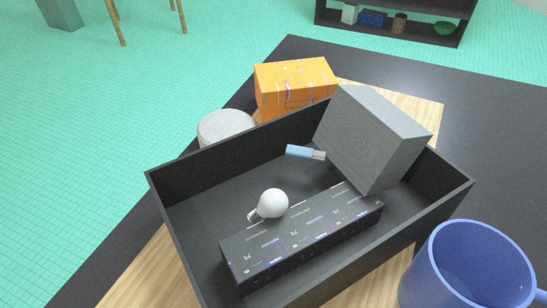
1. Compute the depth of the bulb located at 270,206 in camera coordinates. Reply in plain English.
Looking through the camera, the bulb located at 270,206 is about 33.1 cm away.
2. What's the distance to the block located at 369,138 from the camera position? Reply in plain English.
The block located at 369,138 sits 34.5 cm from the camera.
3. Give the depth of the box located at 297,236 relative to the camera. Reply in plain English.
From the lens, the box located at 297,236 is about 33.5 cm away.
